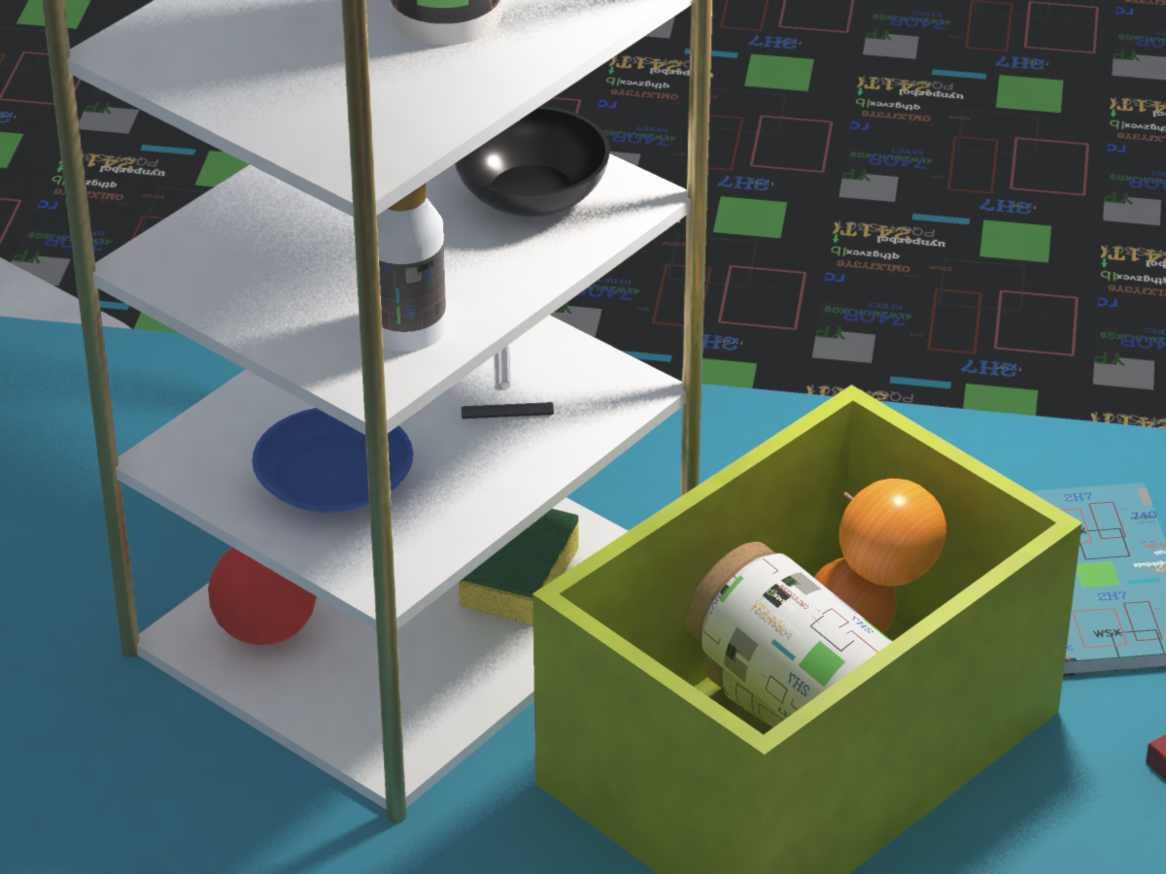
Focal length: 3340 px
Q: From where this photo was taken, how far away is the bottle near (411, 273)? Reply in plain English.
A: The camera's distance to the bottle near (411, 273) comes out to 2.0 m.
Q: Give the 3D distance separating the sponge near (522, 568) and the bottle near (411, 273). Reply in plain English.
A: The 3D distance between the sponge near (522, 568) and the bottle near (411, 273) comes to 0.4 m.
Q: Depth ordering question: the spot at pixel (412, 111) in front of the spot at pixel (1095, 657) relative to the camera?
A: yes
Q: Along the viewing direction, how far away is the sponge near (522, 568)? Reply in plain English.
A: The depth at the sponge near (522, 568) is 2.3 m.
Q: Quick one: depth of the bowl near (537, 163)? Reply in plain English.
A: The image puts the bowl near (537, 163) at a depth of 2.2 m.
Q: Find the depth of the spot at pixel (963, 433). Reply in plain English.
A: Measured from the camera, the spot at pixel (963, 433) is 2.5 m away.
